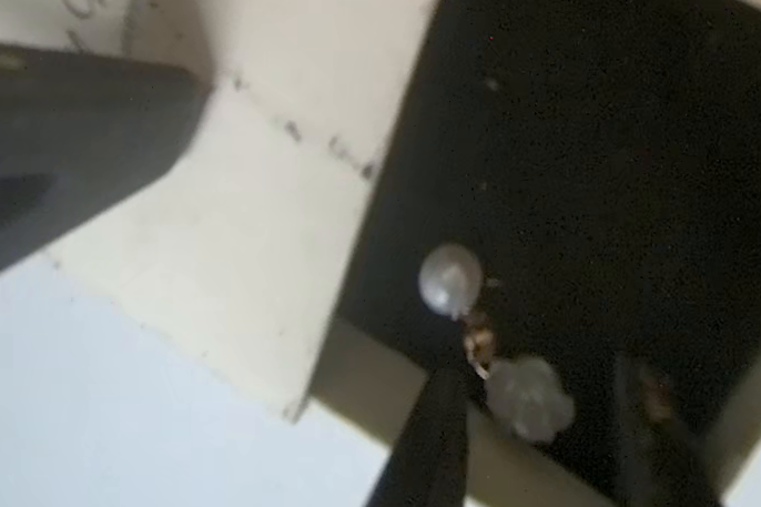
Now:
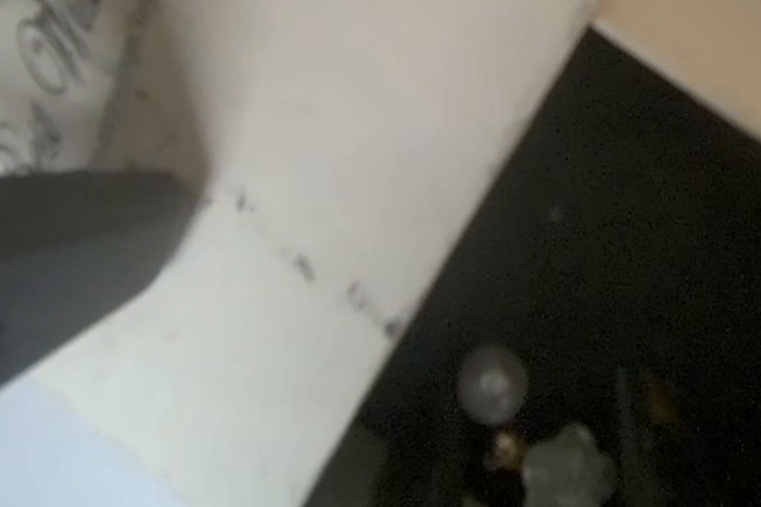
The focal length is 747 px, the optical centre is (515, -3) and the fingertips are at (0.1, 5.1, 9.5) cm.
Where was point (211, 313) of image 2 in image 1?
[225, 191]
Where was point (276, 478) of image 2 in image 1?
[292, 337]
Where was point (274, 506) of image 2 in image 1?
[293, 365]
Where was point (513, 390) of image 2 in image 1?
[469, 281]
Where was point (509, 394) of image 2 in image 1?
[466, 284]
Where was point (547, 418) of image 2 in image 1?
[512, 340]
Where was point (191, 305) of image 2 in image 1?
[209, 188]
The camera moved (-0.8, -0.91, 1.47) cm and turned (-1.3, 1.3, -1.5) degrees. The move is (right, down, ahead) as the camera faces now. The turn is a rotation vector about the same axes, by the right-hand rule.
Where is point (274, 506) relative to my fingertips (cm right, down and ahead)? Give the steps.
Same point in image 1: (293, 365)
Lens distortion: small
Without the rotation = (293, 365) rotated by (1.3, -1.3, 1.5) degrees = (268, 341)
Parallax in y = 341 - 506 = -165 px
Pixels from centre = 341 - (-3) = 344 px
Depth = (focal length · move down - pixels from centre · move ahead) / parallax = (747 · (-0.91) - 344 · 1.47) / (-165) = (-679.77 - 505.68) / (-165) = -1185.45 / (-165) = 7.2 cm
Right of the camera ≈ -2.3 cm
Down from the camera ≈ 4.6 cm
From the fingertips = (right, down, depth) - fingertips = (-2.3, 4.6, 7.2) - (0.1, 5.1, 9.5) = (-2.4, -0.5, -2.3) cm
Between the fingers? maybe
